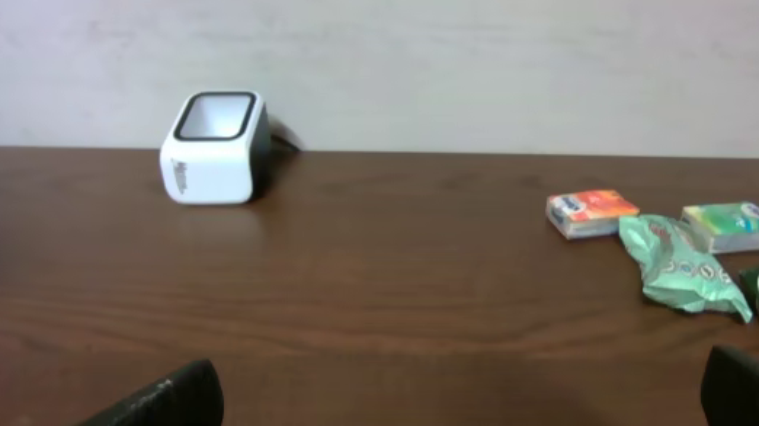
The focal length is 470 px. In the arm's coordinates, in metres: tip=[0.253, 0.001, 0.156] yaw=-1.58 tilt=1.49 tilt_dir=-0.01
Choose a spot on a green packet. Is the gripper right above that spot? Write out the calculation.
Green packet: at (684, 276)
Where the gripper would land: below the image
Gap right in the image ≈ 0.172 m
Gap up in the image ≈ 0.223 m
Image right, in the arm's axes = (cos(yaw), sin(yaw)) = (cos(-1.58), sin(-1.58)) = (-0.009, -1.000)
Image up, in the arm's axes = (-sin(yaw), cos(yaw)) = (1.000, -0.009)
Move = gap right · image right + gap up · image up = 0.172 · (-0.009, -1.000) + 0.223 · (1.000, -0.009) = (0.221, -0.174) m
Goal = tip + move = (0.253, 0.001) + (0.221, -0.174) = (0.474, -0.173) m
Length of the move = √(0.221² + (-0.174)²) = 0.281 m
Lined up (within 0.02 m)? 0.281 ≥ 0.02, so no
